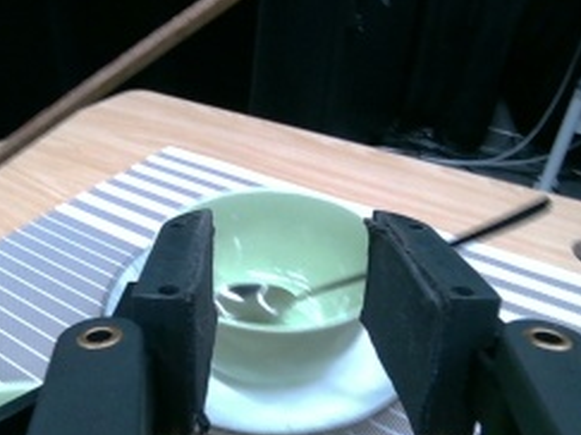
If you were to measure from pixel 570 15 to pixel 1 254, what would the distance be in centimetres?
193.4

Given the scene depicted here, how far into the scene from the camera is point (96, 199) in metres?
0.43

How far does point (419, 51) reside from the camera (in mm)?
2040

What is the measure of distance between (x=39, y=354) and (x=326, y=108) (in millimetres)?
1388

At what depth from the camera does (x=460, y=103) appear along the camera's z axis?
6.716 feet

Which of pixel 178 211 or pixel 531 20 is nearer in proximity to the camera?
pixel 178 211

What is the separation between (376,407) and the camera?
23.5 cm

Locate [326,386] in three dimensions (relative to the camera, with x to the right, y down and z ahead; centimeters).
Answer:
(1.8, 8.9, 27.2)

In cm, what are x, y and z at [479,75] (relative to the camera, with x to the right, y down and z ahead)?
(68.1, -51.6, 197.0)

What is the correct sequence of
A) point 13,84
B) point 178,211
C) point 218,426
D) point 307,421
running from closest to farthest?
point 218,426
point 307,421
point 178,211
point 13,84

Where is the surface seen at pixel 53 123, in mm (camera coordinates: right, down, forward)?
(-95, -38, 201)

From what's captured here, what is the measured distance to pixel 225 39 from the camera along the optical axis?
1442mm

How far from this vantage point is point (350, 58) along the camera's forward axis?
5.257 feet

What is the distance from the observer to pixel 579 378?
65 millimetres

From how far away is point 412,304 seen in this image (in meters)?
0.09

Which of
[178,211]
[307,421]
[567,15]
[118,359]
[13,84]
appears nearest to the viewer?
[118,359]

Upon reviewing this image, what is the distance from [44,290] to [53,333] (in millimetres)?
44

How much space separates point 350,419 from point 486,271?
0.20 m

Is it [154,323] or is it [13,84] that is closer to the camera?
[154,323]

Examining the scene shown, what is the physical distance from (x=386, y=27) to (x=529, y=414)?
71.95 inches

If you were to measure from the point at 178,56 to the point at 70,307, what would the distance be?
130.8cm

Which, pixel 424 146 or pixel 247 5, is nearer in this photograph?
pixel 247 5

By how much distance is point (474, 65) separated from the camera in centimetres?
196.0
